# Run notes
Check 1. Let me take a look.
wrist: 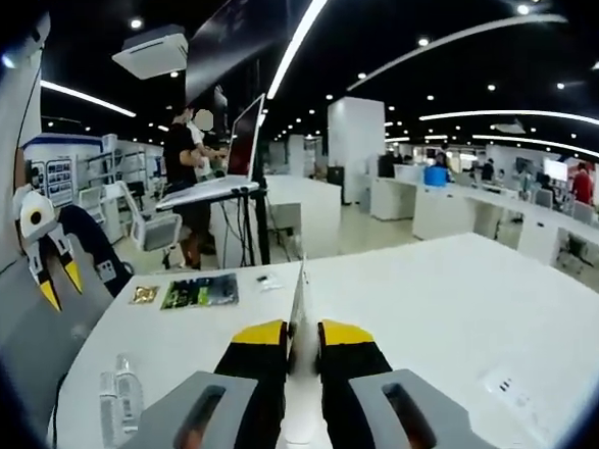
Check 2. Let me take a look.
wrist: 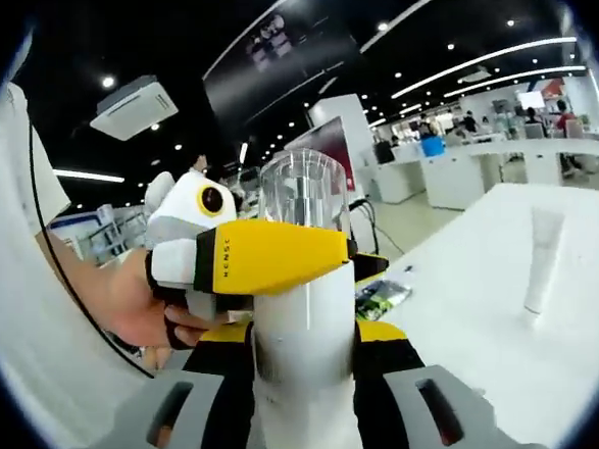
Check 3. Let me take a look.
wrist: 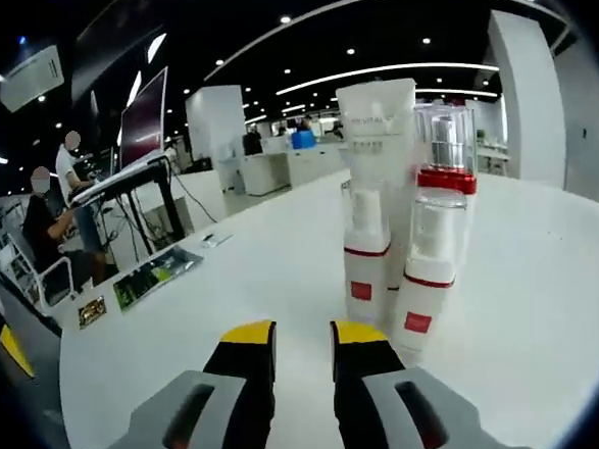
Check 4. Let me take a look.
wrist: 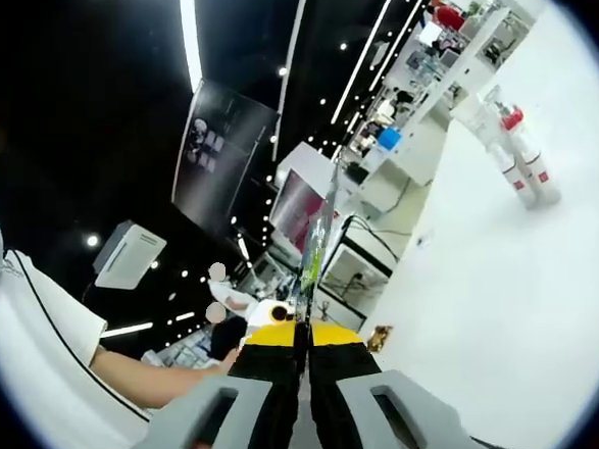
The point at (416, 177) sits 270 centimetres from the camera.
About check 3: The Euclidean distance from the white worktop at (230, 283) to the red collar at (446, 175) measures 26 centimetres.
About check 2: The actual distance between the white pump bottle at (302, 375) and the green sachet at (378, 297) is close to 40 centimetres.
